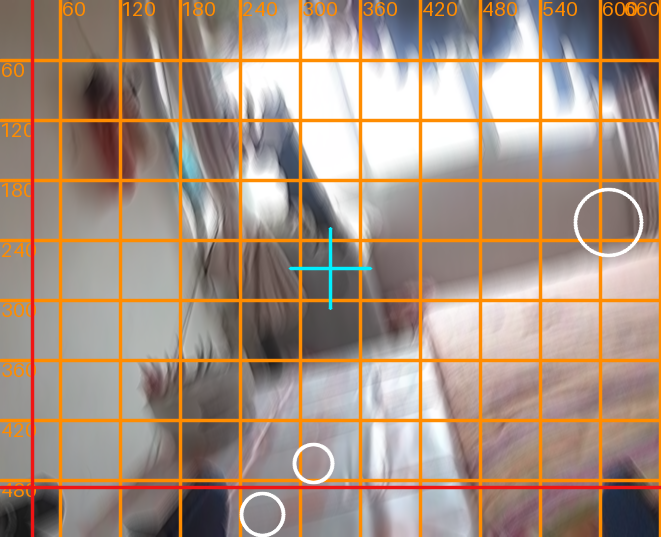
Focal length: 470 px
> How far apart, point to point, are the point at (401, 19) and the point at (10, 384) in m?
Roughly 2.286 m
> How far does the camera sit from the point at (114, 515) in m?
Roughly 0.564 m
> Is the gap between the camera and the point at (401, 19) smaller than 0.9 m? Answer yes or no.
No
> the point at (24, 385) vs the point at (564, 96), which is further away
The point at (564, 96)
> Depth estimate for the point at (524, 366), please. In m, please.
Roughly 0.638 m
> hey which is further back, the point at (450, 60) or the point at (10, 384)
The point at (450, 60)
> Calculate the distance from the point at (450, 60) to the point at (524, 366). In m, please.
Roughly 2.532 m
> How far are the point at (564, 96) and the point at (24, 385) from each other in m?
Roughly 2.681 m
